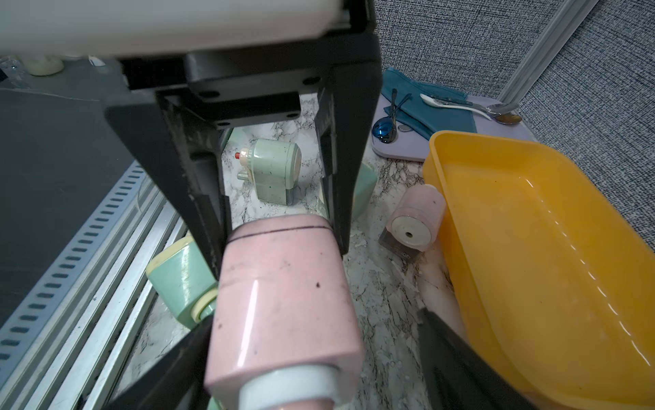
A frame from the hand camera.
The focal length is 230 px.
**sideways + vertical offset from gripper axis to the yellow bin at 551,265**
To center the yellow bin at 551,265 on the tool axis, the gripper moves 0.35 m right and 0.15 m down.

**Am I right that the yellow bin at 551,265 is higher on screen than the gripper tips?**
Yes.

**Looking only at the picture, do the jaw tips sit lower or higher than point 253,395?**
In the picture, the jaw tips appear higher than point 253,395.

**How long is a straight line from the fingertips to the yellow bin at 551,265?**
The fingertips are 0.44 m from the yellow bin at 551,265.

